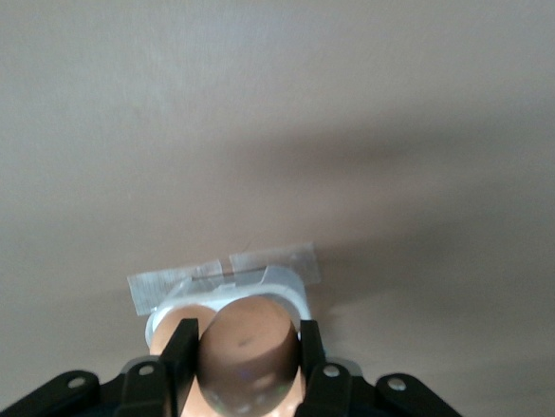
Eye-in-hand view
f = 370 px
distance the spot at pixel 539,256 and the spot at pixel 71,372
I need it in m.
about 0.266 metres
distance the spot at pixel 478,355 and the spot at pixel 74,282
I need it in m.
about 0.290 metres
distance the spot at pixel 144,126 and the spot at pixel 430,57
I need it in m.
about 0.174 metres
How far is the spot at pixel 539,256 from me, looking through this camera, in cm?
about 23.8 centimetres
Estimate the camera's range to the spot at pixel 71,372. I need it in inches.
about 4.4 inches
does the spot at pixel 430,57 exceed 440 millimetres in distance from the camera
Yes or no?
no
